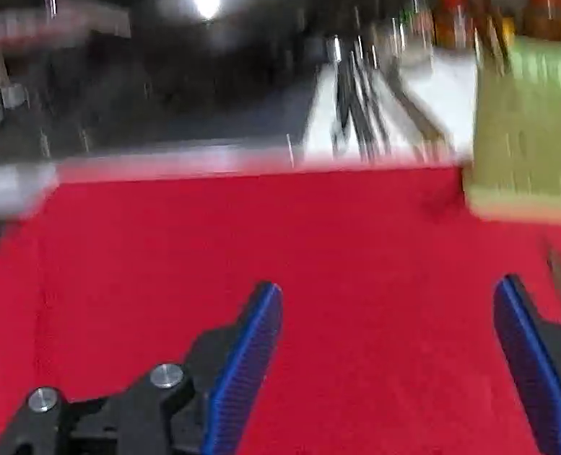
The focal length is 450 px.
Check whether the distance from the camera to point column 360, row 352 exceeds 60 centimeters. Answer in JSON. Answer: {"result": false}
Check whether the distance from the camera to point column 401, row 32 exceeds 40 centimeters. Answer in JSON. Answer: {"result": true}
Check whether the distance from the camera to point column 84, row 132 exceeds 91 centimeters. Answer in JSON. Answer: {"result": false}
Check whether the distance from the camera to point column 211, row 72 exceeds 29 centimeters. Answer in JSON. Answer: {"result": true}
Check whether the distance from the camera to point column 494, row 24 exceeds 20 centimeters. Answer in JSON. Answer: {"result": true}
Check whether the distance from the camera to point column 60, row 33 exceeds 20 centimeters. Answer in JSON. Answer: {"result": true}
